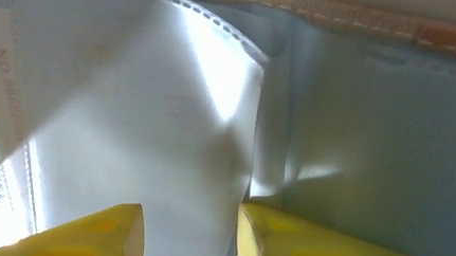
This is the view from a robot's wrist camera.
fingertip centering move for the open card holder at 327,7 (mm)	21 to the right / 52 up
the open card holder at 327,7 observed depth (mm)	67
